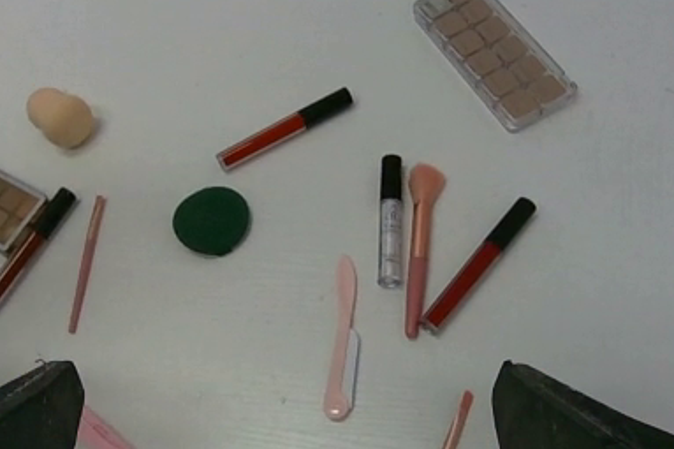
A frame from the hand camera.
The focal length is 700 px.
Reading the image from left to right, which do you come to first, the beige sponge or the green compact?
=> the beige sponge
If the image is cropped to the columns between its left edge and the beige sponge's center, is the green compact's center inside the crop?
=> no
